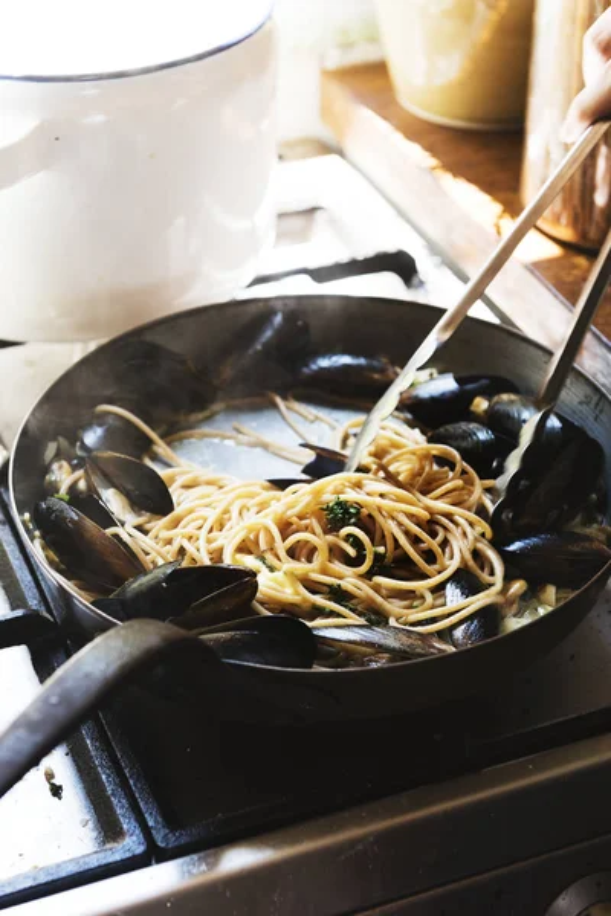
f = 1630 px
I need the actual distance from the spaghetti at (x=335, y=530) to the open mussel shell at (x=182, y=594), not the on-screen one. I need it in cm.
11.3
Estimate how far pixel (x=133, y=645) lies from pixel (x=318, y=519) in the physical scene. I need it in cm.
22.7
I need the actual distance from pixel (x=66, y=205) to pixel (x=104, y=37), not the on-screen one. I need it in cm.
13.6
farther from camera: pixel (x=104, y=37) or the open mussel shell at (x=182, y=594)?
pixel (x=104, y=37)
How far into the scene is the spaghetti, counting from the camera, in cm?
77.6
